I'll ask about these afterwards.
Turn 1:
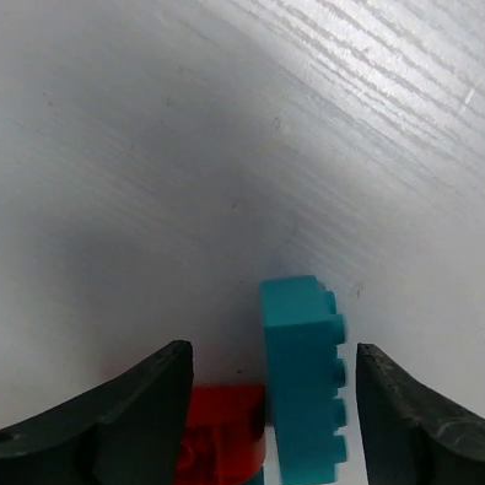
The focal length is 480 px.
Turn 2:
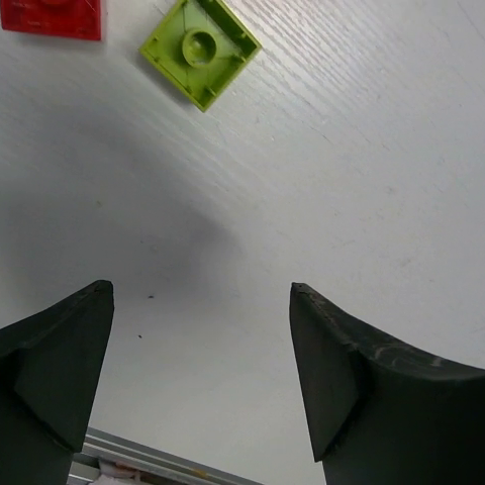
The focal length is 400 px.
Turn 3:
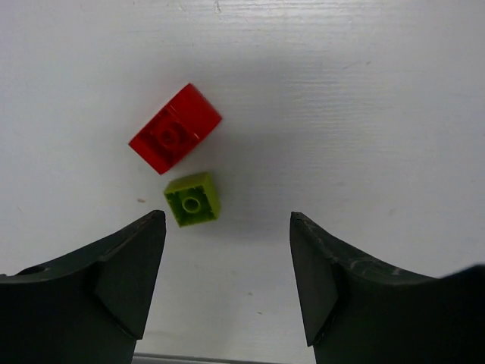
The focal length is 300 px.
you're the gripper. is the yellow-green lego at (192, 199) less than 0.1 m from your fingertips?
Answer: yes
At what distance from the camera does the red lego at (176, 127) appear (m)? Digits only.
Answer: 0.192
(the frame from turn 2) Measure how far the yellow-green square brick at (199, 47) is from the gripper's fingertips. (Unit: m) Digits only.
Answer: 0.090
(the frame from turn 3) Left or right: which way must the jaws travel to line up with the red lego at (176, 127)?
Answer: left
